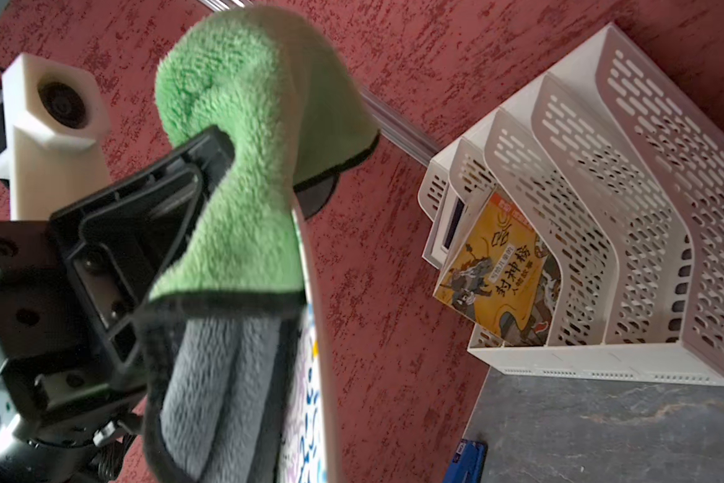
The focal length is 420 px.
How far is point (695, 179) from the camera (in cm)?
45.1
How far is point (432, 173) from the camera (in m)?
0.722
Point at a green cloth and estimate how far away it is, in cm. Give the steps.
Location: (253, 74)
Edges: (261, 293), (269, 7)
Size in pixels = √((269 − 261)² + (293 − 7)²) = 286 px
Real size ≈ 8.4 cm
Distance = focal length × real size / size in pixels = 420 × 8.4 / 286 = 12.3 cm
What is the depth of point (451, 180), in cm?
63.8
